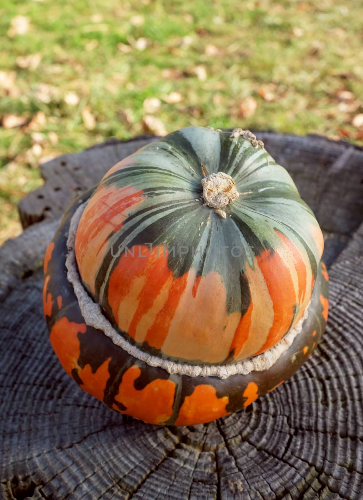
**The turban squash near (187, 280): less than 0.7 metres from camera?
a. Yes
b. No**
a

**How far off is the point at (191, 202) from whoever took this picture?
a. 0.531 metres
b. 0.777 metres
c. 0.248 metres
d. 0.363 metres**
a

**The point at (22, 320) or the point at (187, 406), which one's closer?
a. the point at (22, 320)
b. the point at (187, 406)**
b

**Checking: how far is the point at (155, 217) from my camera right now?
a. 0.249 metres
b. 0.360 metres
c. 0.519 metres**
c

